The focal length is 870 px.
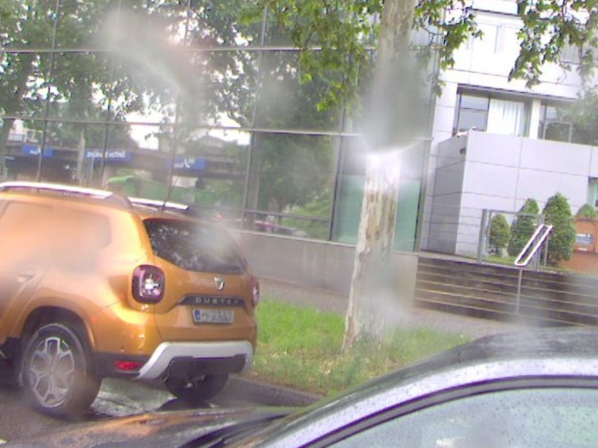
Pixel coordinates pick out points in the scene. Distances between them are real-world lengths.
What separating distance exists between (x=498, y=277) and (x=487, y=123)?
26.8 meters

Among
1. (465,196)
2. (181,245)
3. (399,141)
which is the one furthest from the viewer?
(465,196)

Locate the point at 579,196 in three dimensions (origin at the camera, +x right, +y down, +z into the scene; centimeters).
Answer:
(1225, -117, 3771)

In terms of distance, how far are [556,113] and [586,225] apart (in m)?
14.6

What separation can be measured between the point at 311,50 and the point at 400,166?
16.1 ft

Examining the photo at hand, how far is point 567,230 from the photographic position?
94.2 feet

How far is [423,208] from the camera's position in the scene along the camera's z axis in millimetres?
19336

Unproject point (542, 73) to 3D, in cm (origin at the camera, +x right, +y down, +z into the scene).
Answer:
(345, -204, 1228)

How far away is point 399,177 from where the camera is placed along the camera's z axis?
32.7 feet

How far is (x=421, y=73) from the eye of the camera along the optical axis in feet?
43.5

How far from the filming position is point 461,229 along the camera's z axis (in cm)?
3748

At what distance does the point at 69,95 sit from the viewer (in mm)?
37418

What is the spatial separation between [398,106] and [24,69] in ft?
103

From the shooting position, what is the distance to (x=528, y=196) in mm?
37570

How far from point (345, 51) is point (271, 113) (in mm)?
17003

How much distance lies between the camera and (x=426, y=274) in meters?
20.0

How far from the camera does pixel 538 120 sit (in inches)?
1742

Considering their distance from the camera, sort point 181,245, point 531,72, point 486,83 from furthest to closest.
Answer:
point 486,83
point 531,72
point 181,245

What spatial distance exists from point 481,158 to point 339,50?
2646 centimetres

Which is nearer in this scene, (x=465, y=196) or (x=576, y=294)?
(x=576, y=294)

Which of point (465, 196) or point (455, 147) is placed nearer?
point (465, 196)

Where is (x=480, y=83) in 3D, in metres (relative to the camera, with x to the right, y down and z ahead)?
(9.14, -6.75, 43.61)
